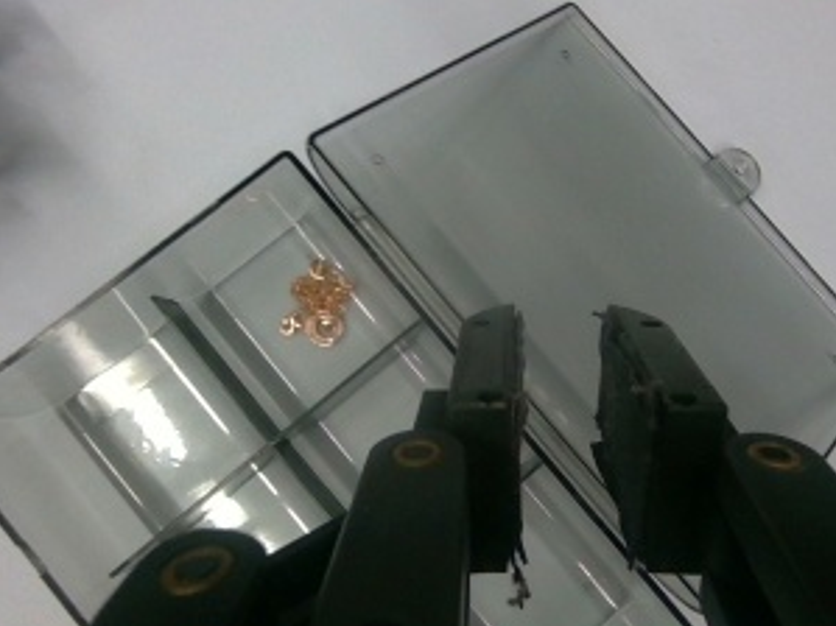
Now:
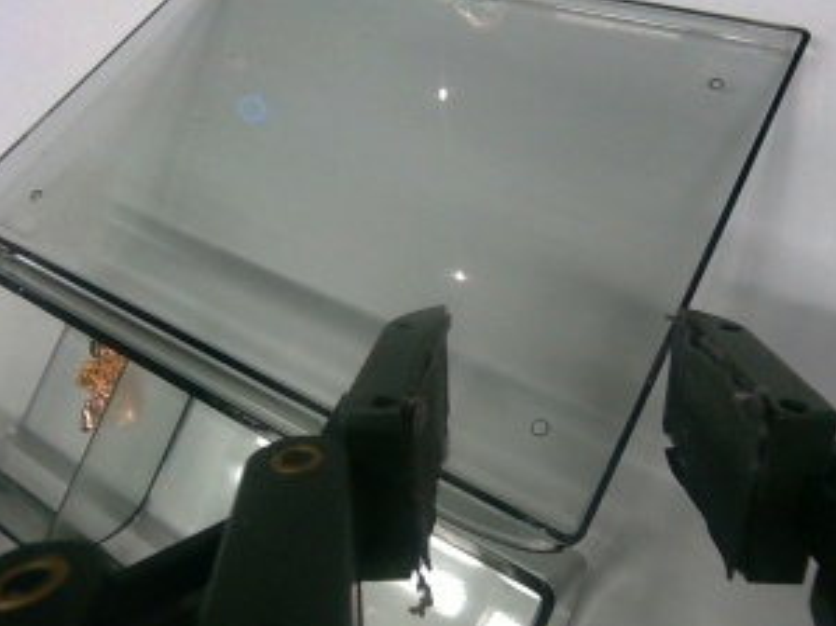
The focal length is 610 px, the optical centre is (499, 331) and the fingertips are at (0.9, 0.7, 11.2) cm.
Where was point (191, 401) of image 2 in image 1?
[386, 349]
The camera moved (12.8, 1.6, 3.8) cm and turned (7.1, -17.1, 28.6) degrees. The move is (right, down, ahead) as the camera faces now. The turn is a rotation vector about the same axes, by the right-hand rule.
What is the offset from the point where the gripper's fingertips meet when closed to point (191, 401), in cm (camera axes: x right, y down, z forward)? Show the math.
Match in image 1: (386, 349)
Lens distortion: small
Without the rotation = (386, 349) rotated by (-7.1, 17.1, -28.6) degrees = (604, 430)
Shift in x = 604 − 191 = 413 px
Pixels from centre = 604 − 499 = 105 px
Depth = (focal length × move right − pixels from centre × move ahead) / shift = (610 × 12.8 − 105 × 3.8) / 413 = (7808 − 399) / 413 = 7409 / 413 = 17.9 cm
Right of the camera = (x − centre x) × depth / focal length = (191 − 499) × 17.9 / 610 = -9.0 cm
Down from the camera = (y − centre y) × depth / focal length = (401 − 331) × 17.9 / 610 = 2.1 cm
From the fingertips = (right, down, depth) − fingertips = (-9.0, 2.1, 17.9) − (0.9, 0.7, 11.2) = (-9.9, 1.4, 6.7) cm
Would closing now pinch that exact spot? no
